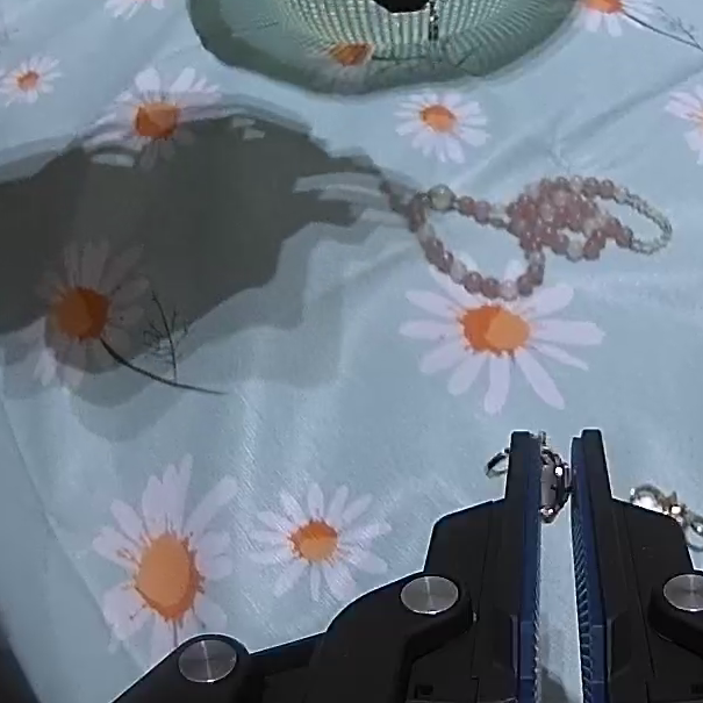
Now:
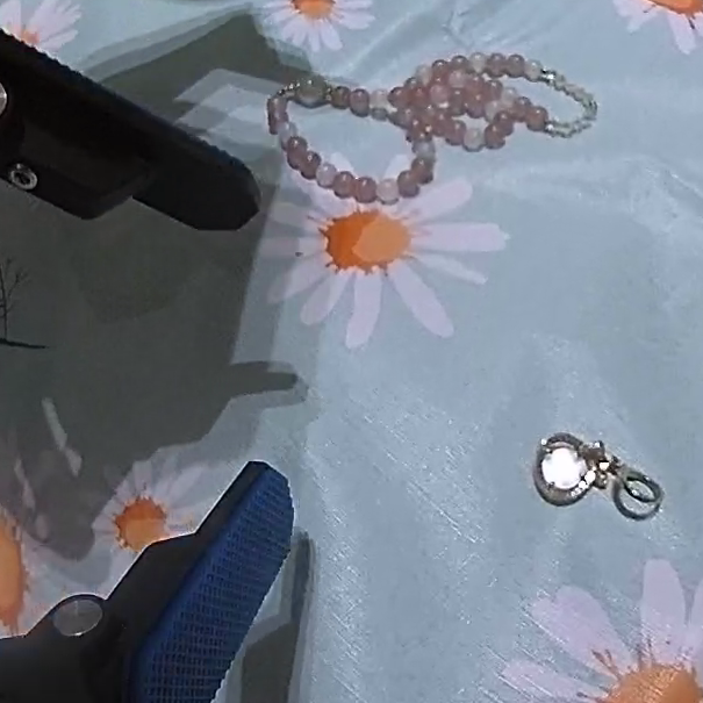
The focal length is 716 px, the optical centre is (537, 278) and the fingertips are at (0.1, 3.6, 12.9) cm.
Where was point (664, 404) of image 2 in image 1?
out of view
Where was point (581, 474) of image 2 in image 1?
[659, 515]
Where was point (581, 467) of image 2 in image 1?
[659, 510]
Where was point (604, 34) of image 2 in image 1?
[678, 165]
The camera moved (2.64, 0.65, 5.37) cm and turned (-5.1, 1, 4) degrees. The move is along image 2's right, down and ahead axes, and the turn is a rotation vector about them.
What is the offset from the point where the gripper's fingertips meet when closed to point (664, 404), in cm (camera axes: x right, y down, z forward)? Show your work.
In image 1: out of view, so can't triangulate
Depth: about 16.2 cm
Right of the camera = (x - centre x) * depth / focal length = (664 - 537) * 16.2 / 716 = 2.9 cm
Down from the camera = (y - centre y) * depth / focal length = (404 - 278) * 16.2 / 716 = 2.9 cm
Offset = (right, down, depth) - fingertips = (2.9, 2.9, 16.2) - (0.1, 3.6, 12.9) = (2.8, -0.7, 3.3) cm
Between the fingers? no
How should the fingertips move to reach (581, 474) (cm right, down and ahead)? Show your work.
In image 1: (659, 515)
Lens distortion: too large to triangulate
Depth: about 15.0 cm
Right of the camera = (x - centre x) * depth / focal length = (581 - 537) * 15.0 / 716 = 0.9 cm
Down from the camera = (y - centre y) * depth / focal length = (474 - 278) * 15.0 / 716 = 4.1 cm
Offset = (right, down, depth) - fingertips = (0.9, 4.1, 15.0) - (0.1, 3.6, 12.9) = (0.8, 0.5, 2.1) cm
Between the fingers? no
